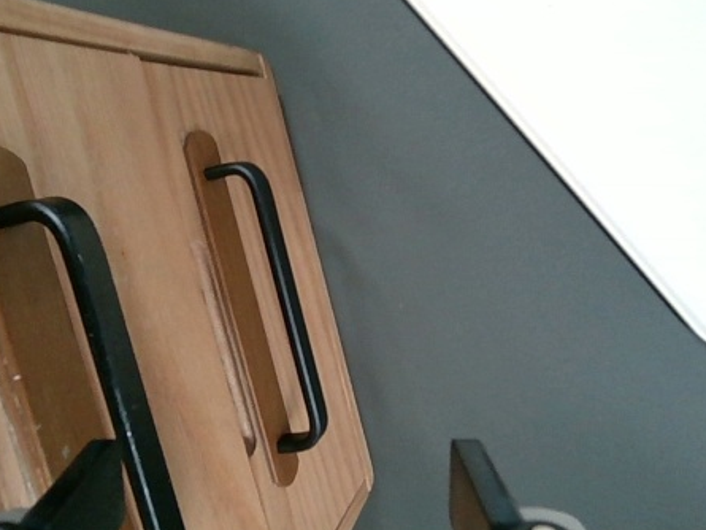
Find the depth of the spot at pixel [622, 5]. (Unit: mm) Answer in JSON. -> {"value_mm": 372}
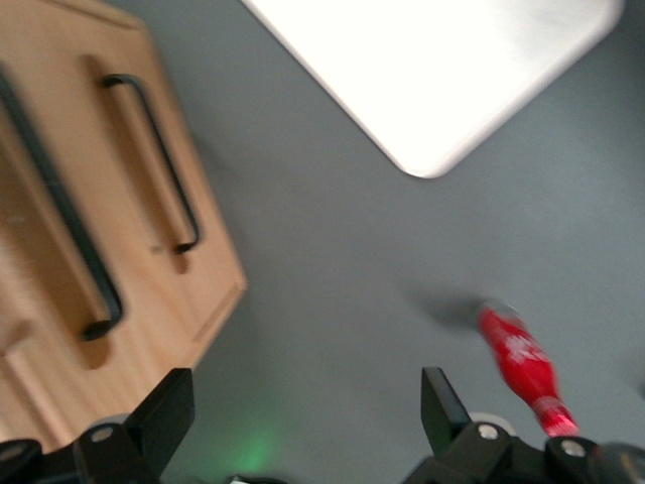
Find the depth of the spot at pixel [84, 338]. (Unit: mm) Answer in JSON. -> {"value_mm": 249}
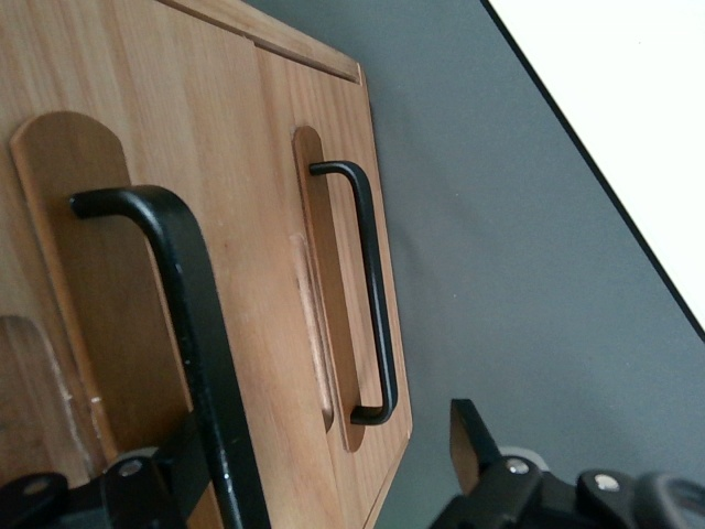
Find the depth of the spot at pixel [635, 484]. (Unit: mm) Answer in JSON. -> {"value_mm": 91}
